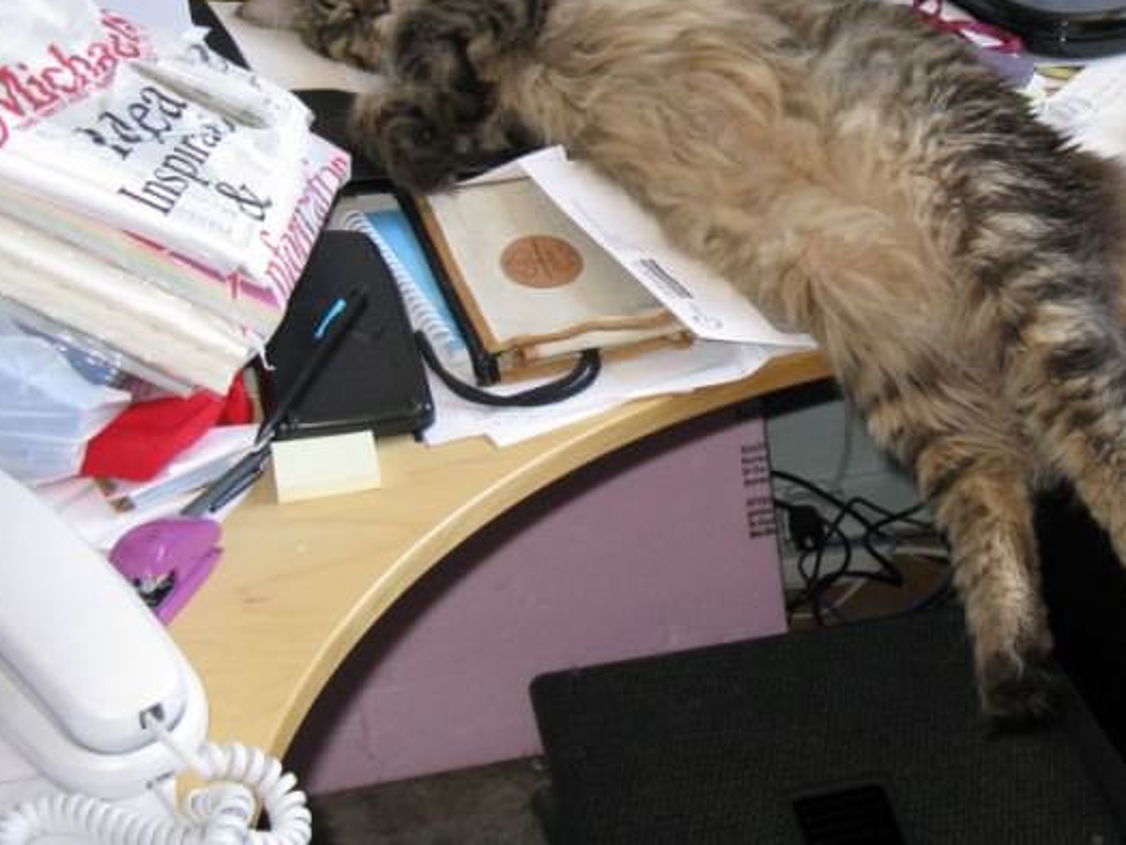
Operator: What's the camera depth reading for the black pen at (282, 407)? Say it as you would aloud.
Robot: One hundred thirty-three centimetres
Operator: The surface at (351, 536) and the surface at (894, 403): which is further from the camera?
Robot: The surface at (894, 403)
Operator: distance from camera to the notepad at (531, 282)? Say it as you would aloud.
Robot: One hundred forty-four centimetres
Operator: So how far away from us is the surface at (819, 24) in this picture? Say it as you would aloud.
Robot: One hundred sixty-one centimetres
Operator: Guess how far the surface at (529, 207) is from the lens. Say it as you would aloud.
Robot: One hundred fifty-two centimetres
